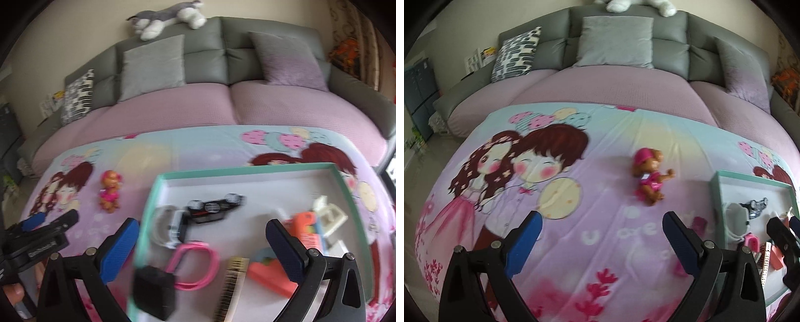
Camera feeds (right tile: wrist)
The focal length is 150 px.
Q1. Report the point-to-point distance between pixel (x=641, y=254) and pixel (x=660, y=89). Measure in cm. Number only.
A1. 49.8

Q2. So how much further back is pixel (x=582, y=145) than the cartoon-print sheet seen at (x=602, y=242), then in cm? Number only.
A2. 9.6

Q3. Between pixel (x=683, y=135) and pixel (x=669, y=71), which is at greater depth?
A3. pixel (x=669, y=71)

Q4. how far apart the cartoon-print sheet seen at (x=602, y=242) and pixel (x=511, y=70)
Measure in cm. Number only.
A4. 108.9

